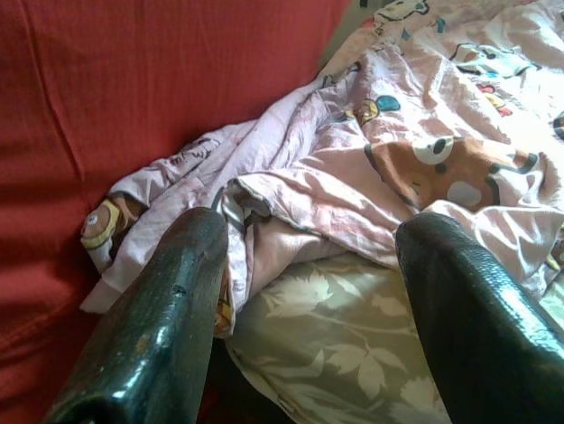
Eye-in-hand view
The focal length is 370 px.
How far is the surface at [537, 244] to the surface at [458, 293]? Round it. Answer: The vector from the surface at [537, 244] to the surface at [458, 293] has a length of 40 cm.
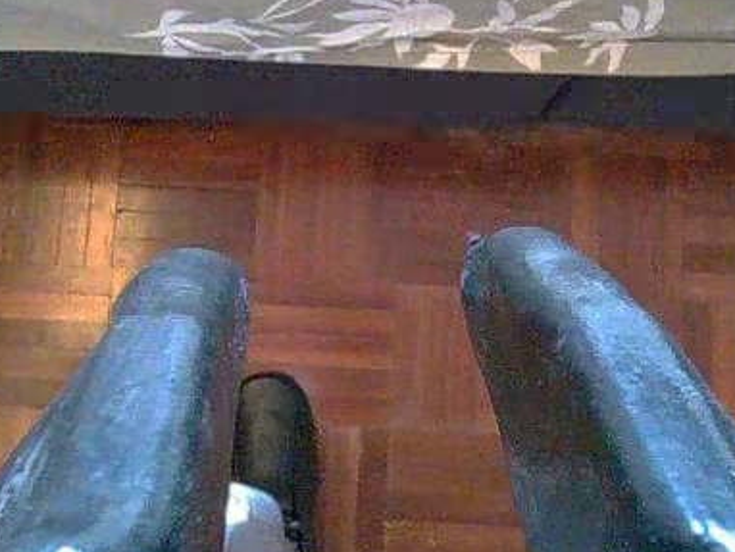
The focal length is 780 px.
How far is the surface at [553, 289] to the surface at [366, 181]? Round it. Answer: The vector from the surface at [553, 289] to the surface at [366, 181] has a length of 64 cm.
